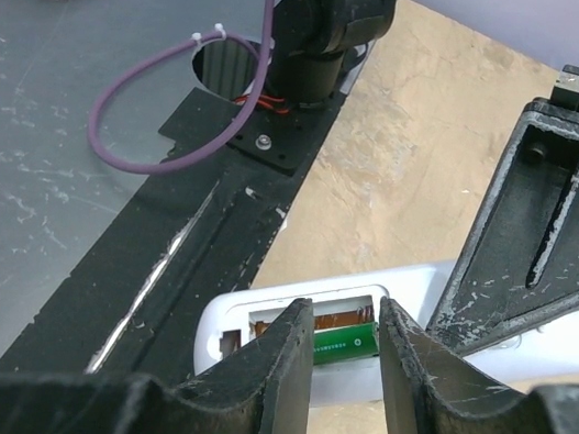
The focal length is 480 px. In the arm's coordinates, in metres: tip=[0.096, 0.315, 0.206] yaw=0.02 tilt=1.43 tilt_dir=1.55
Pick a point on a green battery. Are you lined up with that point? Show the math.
Green battery: pixel (348, 342)
Where the gripper would land, going straight down: (333, 327)
Error right in the image ≈ 0.005 m
Error up in the image ≈ -0.005 m
Image right, in the arm's axes = (cos(yaw), sin(yaw)) = (cos(0.02), sin(0.02)) = (1.000, 0.020)
Image up, in the arm's axes = (-sin(yaw), cos(yaw)) = (-0.020, 1.000)
Move = error right * image right + error up * image up = 0.005 * (1.000, 0.020) + (-0.005) * (-0.020, 1.000) = (0.005, -0.005) m
Target = tip + move = (0.096, 0.315) + (0.005, -0.005) = (0.101, 0.310) m
Length of the move = sqrt(0.005^2 + (-0.005)^2) = 0.007 m
Lined up (within 0.02 m)? 0.007 < 0.02, so yes
